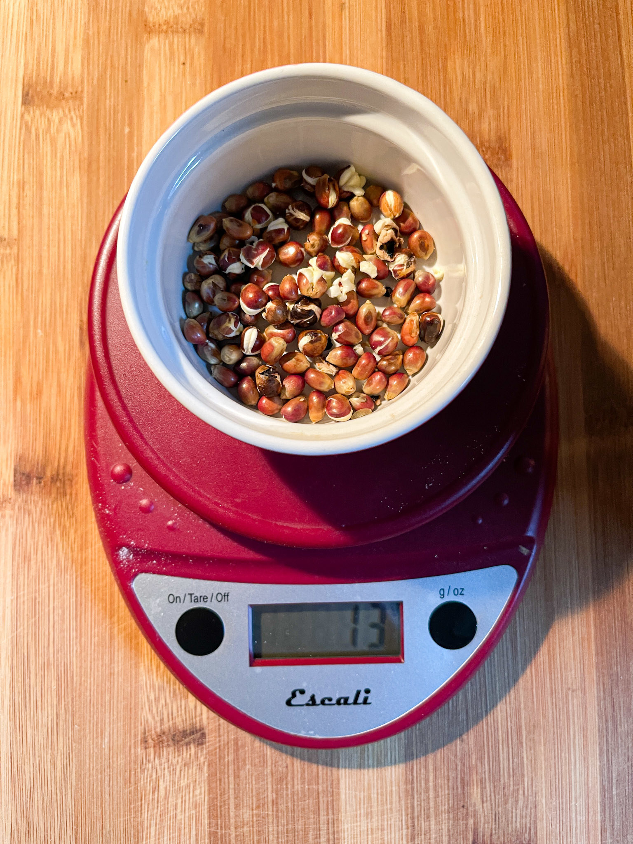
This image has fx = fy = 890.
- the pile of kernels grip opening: 0.082 m
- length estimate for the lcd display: 0.048 m
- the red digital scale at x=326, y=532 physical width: 0.142 m
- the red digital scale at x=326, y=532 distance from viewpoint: 0.268 m
